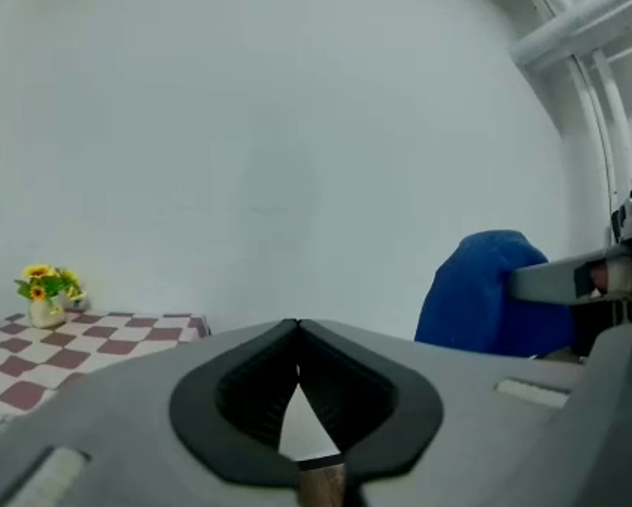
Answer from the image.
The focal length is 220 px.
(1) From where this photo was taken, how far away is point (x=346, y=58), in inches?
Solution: About 23.8 in.
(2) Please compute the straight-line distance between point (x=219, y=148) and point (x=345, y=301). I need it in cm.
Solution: Estimated: 59.4 cm.
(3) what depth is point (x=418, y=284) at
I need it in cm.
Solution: Roughly 77.3 cm from the viewpoint.
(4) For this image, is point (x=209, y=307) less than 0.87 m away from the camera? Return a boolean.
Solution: true
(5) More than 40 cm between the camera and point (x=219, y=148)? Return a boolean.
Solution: true
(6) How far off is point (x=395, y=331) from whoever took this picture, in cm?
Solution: It's 77.6 cm away.
